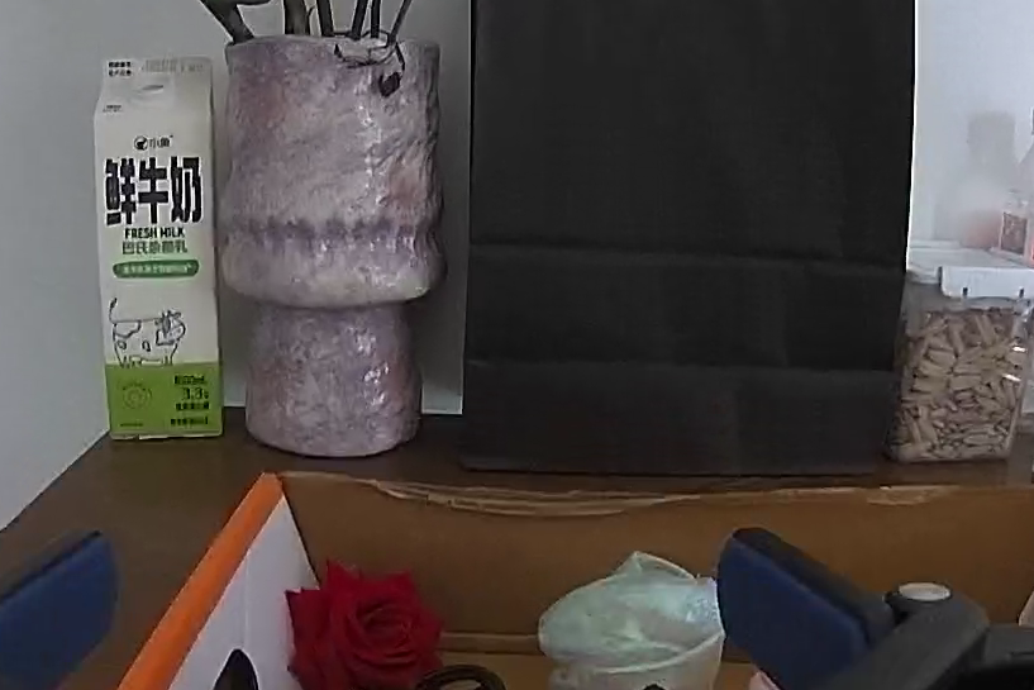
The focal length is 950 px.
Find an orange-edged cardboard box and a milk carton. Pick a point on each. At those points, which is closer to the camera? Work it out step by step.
Orange-edged cardboard box: at (681, 503), depth: about 32.9 cm
Milk carton: at (158, 250), depth: about 54.9 cm
Depths: 32.9 < 54.9
Closer to the camera: orange-edged cardboard box
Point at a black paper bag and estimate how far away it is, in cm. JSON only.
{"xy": [690, 193], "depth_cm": 50.5}
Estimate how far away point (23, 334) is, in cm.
66.9
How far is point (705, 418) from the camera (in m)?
0.521
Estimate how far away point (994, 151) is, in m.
0.582
